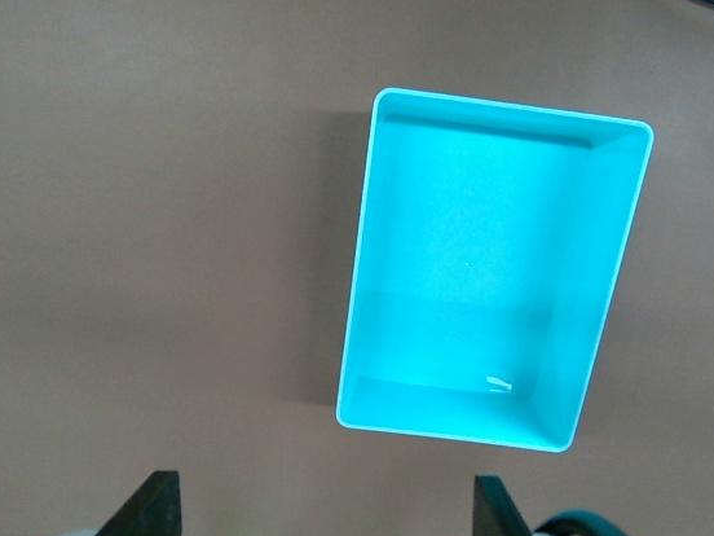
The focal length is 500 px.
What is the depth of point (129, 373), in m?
0.605
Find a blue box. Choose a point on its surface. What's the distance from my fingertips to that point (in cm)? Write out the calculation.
Where the fingertips would meet: at (331, 484), depth: about 16.4 cm
Blue box: at (497, 206), depth: about 54.2 cm
Ahead = object depth - fingertip depth = 54.2 - 16.4 = 37.8 cm
Right of the fingertips: about 15.5 cm
Down from the fingertips: about -16.4 cm
Distance = sqrt(ahead^2 + right^2 + down^2) = sqrt(37.8^2 + 15.5^2 + (-16.4)^2) = 44.0 cm
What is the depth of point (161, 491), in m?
0.135
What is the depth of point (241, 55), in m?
0.505
